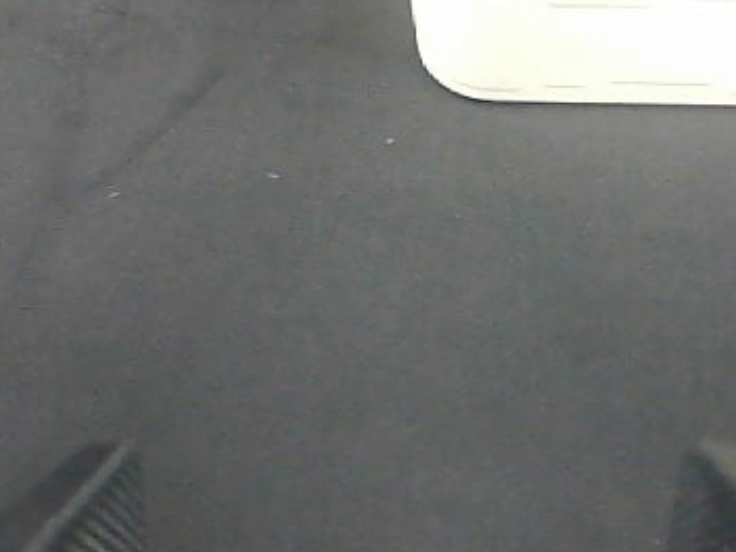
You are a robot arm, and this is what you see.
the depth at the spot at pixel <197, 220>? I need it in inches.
Estimated at 15.8 in.
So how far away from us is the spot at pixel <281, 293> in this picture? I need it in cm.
Looks like 38.1 cm.
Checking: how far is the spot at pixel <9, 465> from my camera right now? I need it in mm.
Approximately 353 mm.
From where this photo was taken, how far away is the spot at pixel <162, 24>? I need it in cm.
45.6 cm or so.
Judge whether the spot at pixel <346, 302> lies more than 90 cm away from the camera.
No.
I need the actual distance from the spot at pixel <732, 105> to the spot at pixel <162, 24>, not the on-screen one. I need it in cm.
That's roughly 24.3 cm.
